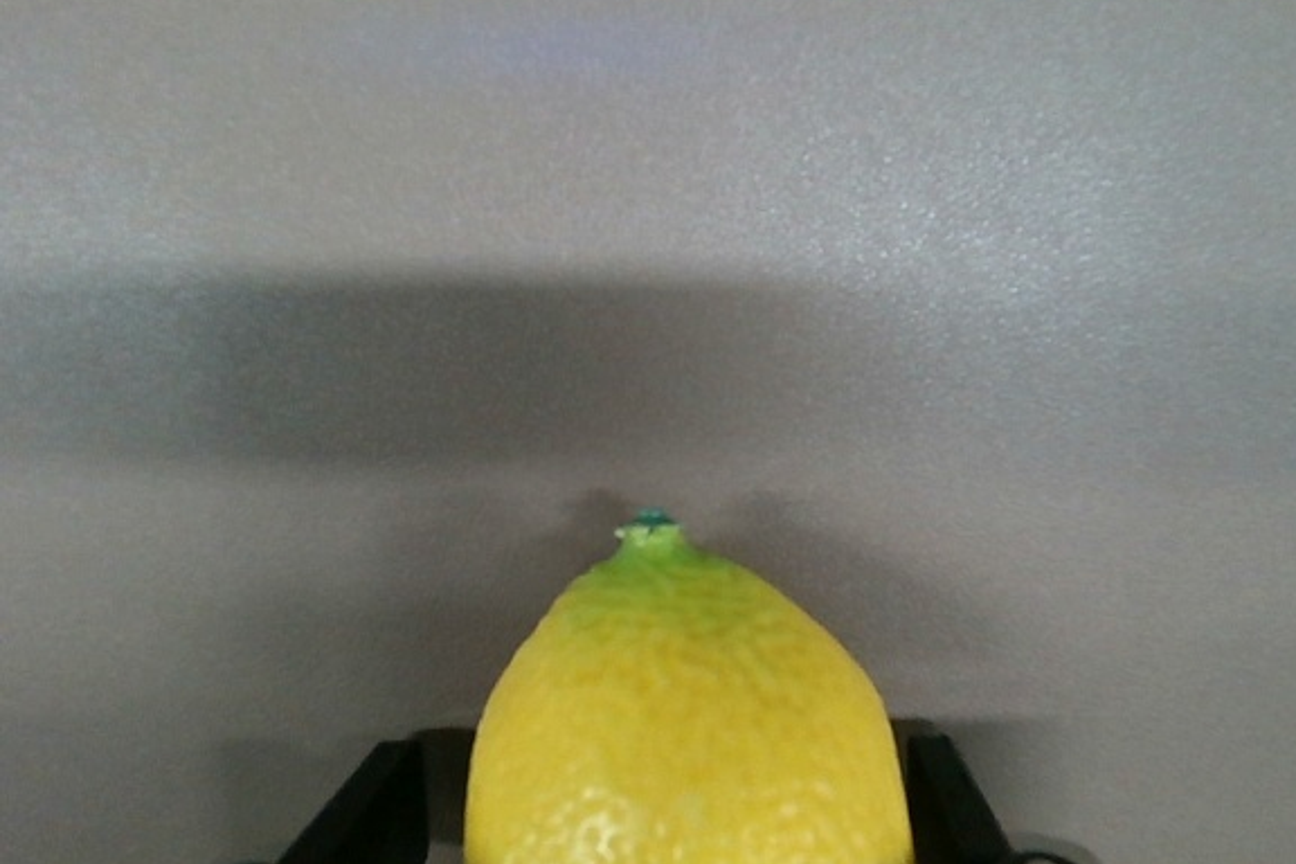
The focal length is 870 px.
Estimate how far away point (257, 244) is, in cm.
13.4
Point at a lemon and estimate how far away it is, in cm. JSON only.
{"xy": [687, 795], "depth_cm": 9.6}
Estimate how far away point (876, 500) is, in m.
0.141
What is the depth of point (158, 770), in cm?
14.6
